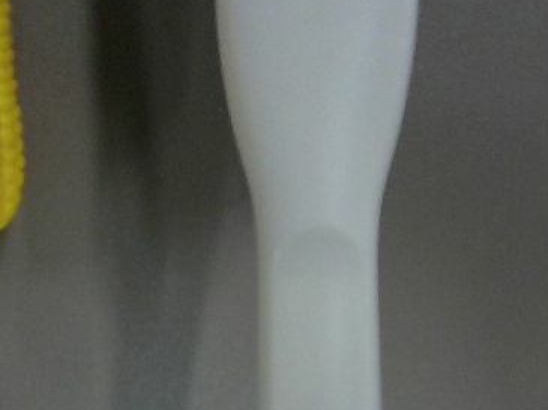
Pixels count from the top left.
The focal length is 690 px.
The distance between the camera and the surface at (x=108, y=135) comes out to 8.2 inches.
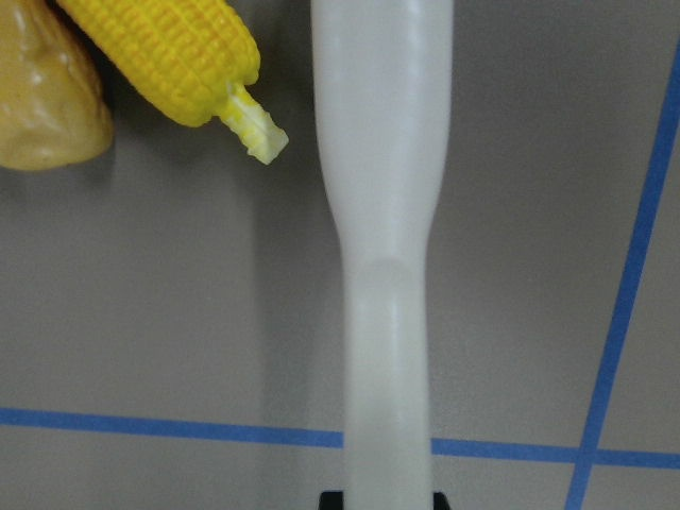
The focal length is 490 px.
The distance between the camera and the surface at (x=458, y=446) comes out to 10.9 inches.
